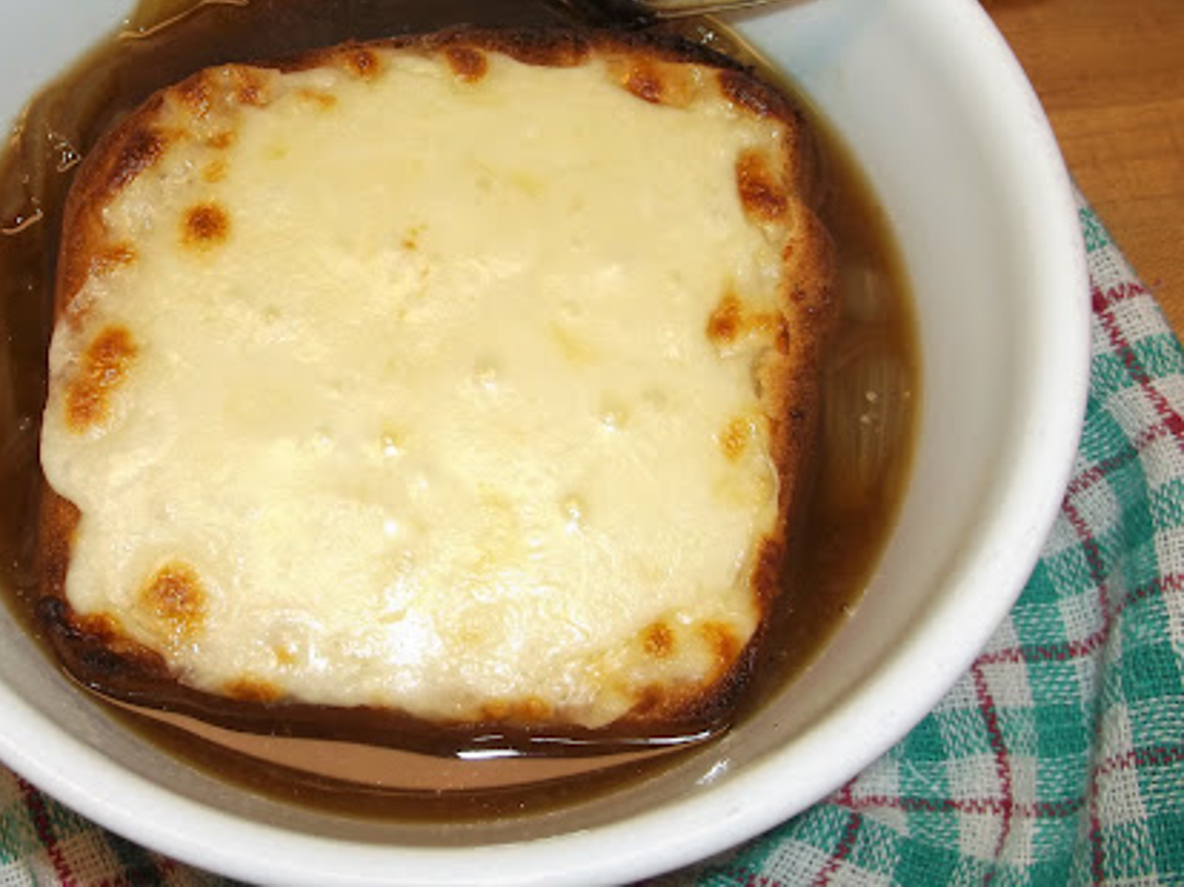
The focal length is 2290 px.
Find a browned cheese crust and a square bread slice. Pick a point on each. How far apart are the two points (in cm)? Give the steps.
Browned cheese crust: at (724, 330), depth ≈ 28.2 cm
Square bread slice: at (436, 387), depth ≈ 27.2 cm
Gap across the image ≈ 3.6 cm
Depth gap = 28.2 - 27.2 = 1.0 cm
Distance = √(gap across the image² + depth gap²) = √(3.6² + 1.0²) = 3.7 cm
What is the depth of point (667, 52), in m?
0.303
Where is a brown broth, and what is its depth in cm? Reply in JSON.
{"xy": [321, 18], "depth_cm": 32.0}
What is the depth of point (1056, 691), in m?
0.314
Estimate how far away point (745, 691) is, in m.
0.275
